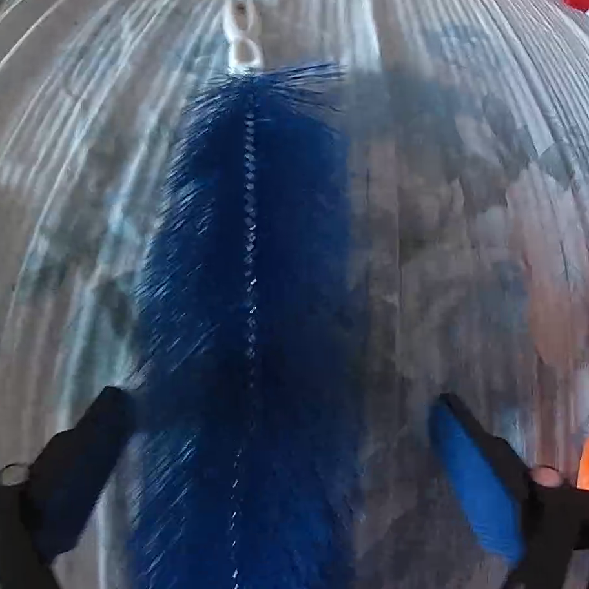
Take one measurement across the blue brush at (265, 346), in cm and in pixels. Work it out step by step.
Actual span ≈ 6.7 cm
Opposite edges: (140, 343), (349, 349)
Span in the image = √((349 − 140)² + (349 − 343)²) = 209 px
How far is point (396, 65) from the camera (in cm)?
18.2
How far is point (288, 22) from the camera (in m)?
0.195
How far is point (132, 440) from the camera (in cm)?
10.8
